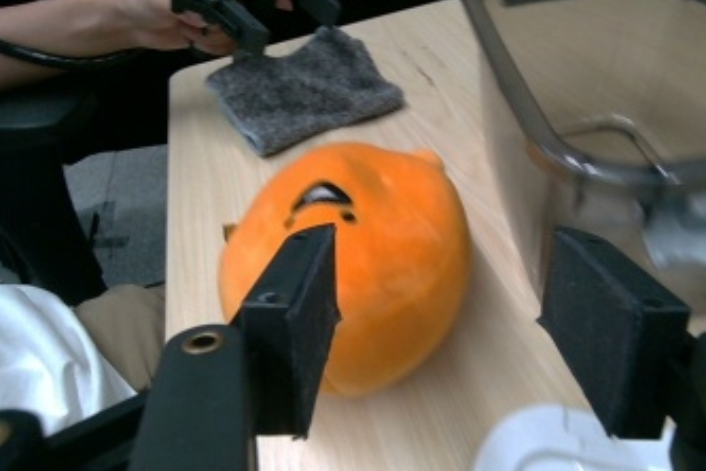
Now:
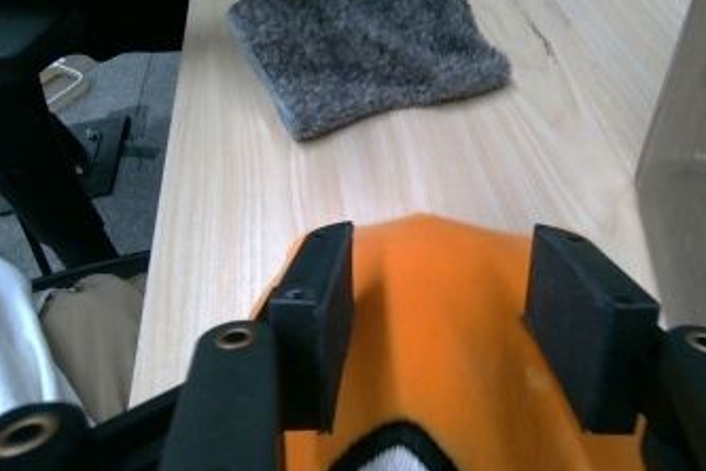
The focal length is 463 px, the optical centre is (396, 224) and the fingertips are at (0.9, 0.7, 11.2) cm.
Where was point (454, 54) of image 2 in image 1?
[364, 89]
